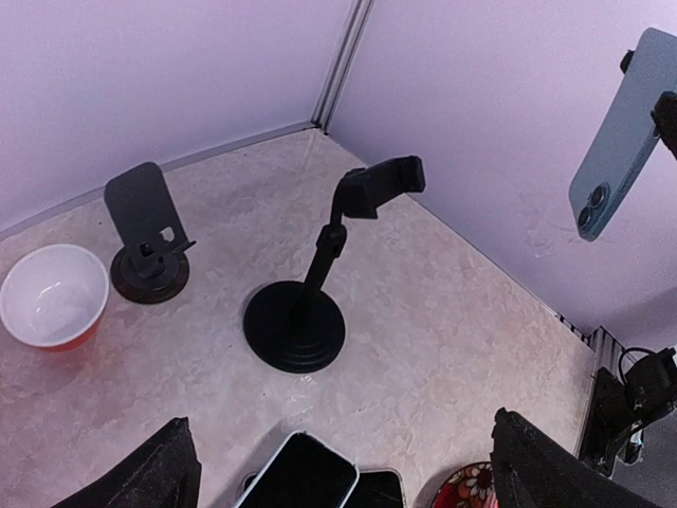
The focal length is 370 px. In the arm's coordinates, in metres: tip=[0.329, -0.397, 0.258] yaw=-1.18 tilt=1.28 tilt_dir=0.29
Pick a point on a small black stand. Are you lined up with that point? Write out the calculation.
Small black stand: pixel (148, 238)
Going straight down, the gripper lands: below the picture
Offset right in the picture ~ -0.141 m
Offset up in the picture ~ 0.222 m
Picture right, in the arm's axes = (cos(yaw), sin(yaw)) = (cos(-1.18), sin(-1.18)) = (0.381, -0.925)
Picture up, in the arm's axes = (-sin(yaw), cos(yaw)) = (0.925, 0.381)
Move = offset right * picture right + offset up * picture up = -0.141 * (0.381, -0.925) + 0.222 * (0.925, 0.381) = (0.152, 0.215) m
Goal = tip + move = (0.329, -0.397) + (0.152, 0.215) = (0.481, -0.182) m
Length of the move = sqrt(0.152**2 + 0.215**2) = 0.263 m
Lined up (within 0.02 m)? 0.263 >= 0.02, so no
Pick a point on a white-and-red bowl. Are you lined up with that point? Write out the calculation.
White-and-red bowl: pixel (51, 296)
Going straight down, the gripper lands: below the picture
Offset right in the picture ~ -0.240 m
Offset up in the picture ~ 0.161 m
Picture right, in the arm's axes = (cos(yaw), sin(yaw)) = (cos(-1.18), sin(-1.18)) = (0.381, -0.925)
Picture up, in the arm's axes = (-sin(yaw), cos(yaw)) = (0.925, 0.381)
Move = offset right * picture right + offset up * picture up = -0.240 * (0.381, -0.925) + 0.161 * (0.925, 0.381) = (0.057, 0.283) m
Goal = tip + move = (0.329, -0.397) + (0.057, 0.283) = (0.386, -0.114) m
Length of the move = sqrt(0.057**2 + 0.283**2) = 0.289 m
Lined up (within 0.02 m)? 0.289 >= 0.02, so no
